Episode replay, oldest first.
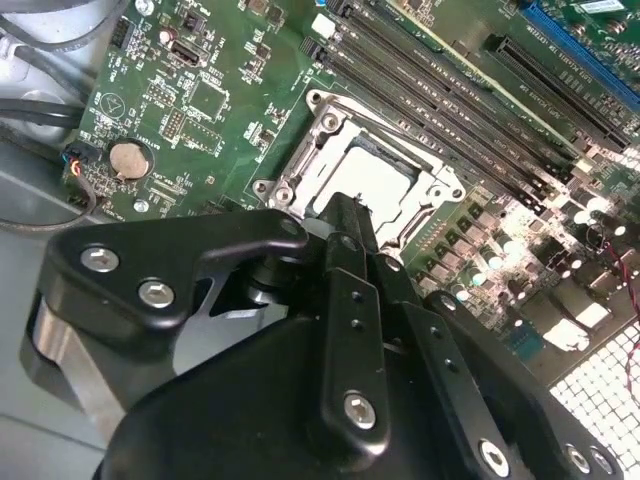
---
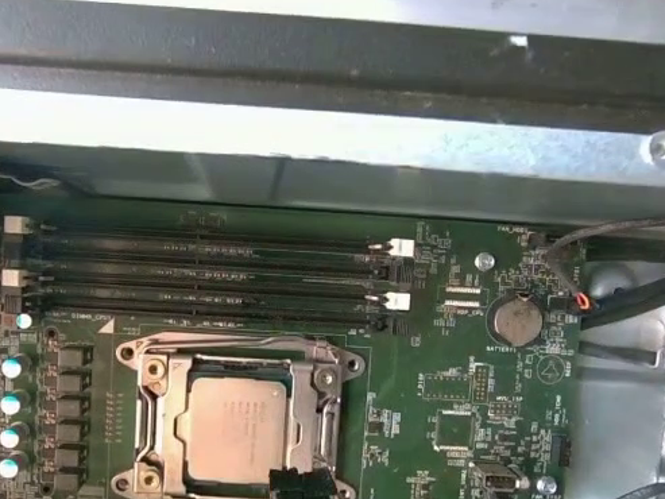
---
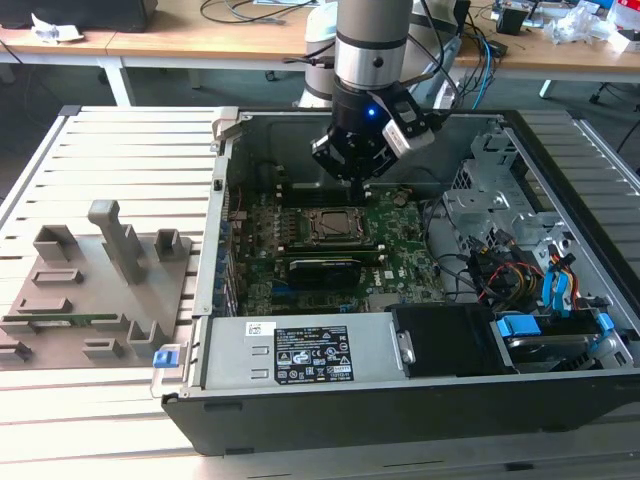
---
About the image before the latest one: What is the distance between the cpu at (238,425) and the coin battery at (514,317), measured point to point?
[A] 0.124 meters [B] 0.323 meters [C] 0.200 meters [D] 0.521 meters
A
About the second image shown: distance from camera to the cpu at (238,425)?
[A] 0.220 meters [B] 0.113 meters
A
